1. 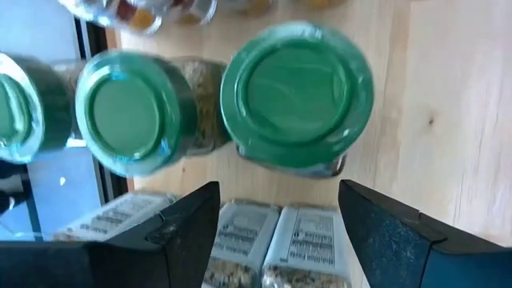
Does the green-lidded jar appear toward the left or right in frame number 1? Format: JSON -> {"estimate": "left"}
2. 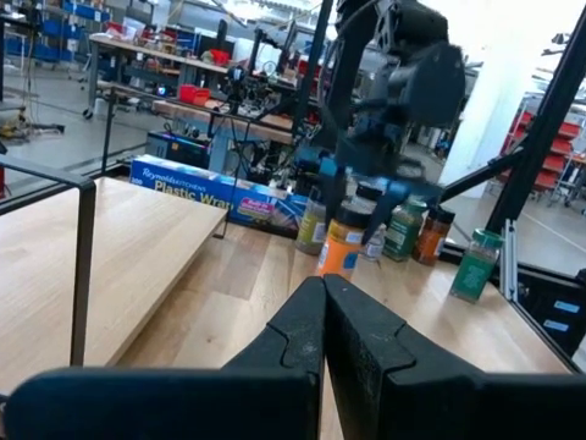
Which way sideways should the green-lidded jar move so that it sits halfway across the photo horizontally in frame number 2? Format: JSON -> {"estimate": "left"}
